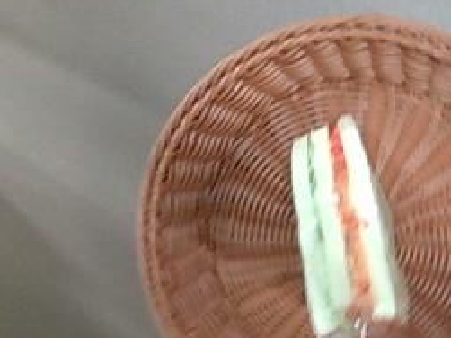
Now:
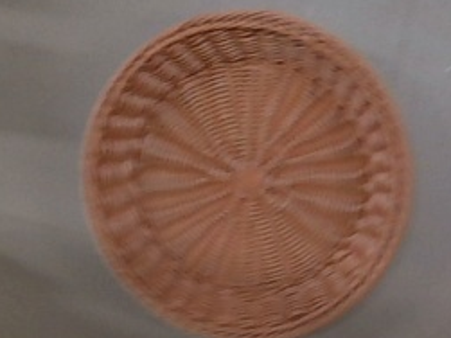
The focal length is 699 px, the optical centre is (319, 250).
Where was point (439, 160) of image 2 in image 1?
out of view
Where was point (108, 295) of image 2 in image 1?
[134, 309]
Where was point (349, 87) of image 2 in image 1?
out of view
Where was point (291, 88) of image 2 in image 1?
out of view
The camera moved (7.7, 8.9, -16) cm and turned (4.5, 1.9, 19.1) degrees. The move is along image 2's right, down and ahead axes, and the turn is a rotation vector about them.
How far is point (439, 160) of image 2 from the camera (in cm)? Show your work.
In image 1: out of view, so can't triangulate
Depth ~ 65.9 cm
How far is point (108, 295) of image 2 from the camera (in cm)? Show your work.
In image 1: (134, 309)
Lens distortion: small
Without the rotation = (134, 309) rotated by (-4.5, -1.9, -19.1) degrees = (146, 427)
Disparity in y = 427 - 295 = 132 px
Pixels from centre = 427 - 250 = 177 px
Depth = (focal length * move down - pixels from centre * move ahead) / disparity = (699 * 8.9 - 177 * (-16)) / 132 = (6221.1 - (-2832)) / 132 = 9053.1 / 132 = 68.6 cm
